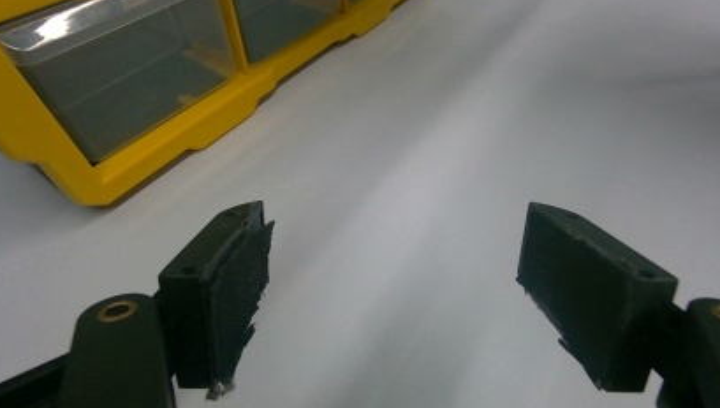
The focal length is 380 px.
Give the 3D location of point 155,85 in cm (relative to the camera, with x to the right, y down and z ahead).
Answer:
(-12.1, -7.0, 22.5)

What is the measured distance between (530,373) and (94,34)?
0.26 meters

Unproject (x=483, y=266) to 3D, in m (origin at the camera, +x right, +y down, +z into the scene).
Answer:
(0.068, 0.035, 0.211)

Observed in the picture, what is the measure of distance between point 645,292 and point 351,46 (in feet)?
1.09

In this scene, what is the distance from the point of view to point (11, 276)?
8.05 inches

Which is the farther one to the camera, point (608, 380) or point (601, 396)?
point (601, 396)

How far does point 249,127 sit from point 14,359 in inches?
7.23

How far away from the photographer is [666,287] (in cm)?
6.8

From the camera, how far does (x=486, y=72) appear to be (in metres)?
0.33

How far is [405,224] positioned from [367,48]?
0.657ft

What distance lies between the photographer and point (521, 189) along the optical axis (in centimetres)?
24.6

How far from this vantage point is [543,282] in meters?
0.09

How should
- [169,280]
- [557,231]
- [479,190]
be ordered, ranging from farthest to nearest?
[479,190], [557,231], [169,280]

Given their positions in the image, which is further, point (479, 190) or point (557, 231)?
point (479, 190)

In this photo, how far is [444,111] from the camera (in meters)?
0.29

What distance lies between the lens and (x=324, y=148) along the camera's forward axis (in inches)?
10.57

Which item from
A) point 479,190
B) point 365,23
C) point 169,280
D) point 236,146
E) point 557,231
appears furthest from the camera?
point 365,23

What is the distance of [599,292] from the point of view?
75mm

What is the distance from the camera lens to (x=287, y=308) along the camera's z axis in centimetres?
19.5

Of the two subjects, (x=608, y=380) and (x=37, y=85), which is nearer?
(x=608, y=380)

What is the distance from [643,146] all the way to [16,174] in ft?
1.41

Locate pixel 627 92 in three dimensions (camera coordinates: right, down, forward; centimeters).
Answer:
(22.2, -9.3, 31.3)

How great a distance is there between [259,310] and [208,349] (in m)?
0.13
